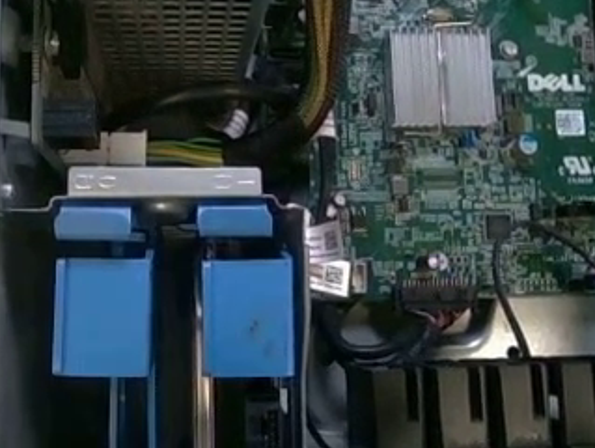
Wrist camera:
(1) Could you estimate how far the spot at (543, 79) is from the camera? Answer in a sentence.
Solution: The spot at (543, 79) lies at roughly 32.9 cm from the camera.
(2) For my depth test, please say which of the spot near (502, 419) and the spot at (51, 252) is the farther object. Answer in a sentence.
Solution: Of the spot near (502, 419) and the spot at (51, 252), the one farther from the camera is the spot near (502, 419).
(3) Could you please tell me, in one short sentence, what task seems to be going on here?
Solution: It looks like the inside of an open computer is being inspected or serviced.
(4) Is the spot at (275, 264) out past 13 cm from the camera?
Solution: Yes
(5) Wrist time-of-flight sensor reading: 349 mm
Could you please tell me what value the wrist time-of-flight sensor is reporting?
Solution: It reports 349 mm.
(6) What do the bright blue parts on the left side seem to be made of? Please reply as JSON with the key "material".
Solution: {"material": "plastic"}
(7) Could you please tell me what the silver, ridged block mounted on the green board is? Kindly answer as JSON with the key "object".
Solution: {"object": "heatsink"}
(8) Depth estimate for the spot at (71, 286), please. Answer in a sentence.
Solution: In camera coordinates, the spot at (71, 286) has a depth of 15.8 cm.
